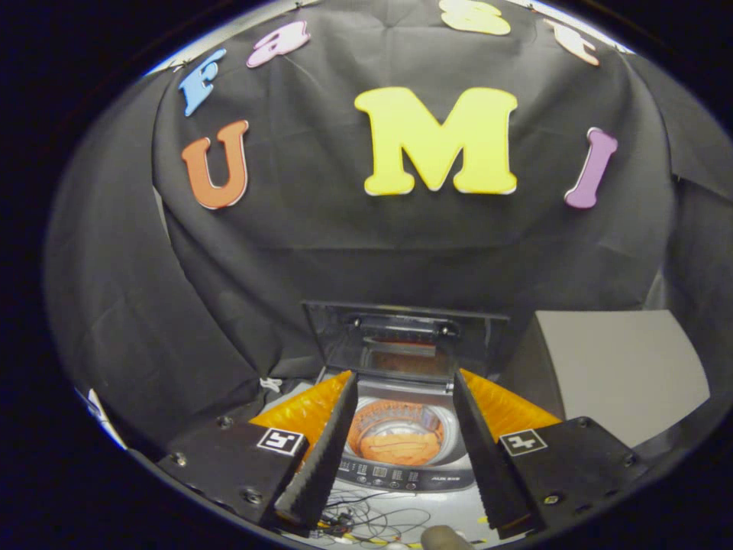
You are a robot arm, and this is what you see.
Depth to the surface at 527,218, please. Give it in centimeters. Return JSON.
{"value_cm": 52.1}
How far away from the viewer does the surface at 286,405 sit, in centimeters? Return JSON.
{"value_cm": 10.3}
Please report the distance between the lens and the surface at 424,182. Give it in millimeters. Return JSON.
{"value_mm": 525}
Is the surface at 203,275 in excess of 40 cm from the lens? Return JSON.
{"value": true}
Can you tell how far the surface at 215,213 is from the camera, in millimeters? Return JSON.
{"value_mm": 689}
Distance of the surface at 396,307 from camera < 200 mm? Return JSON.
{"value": false}
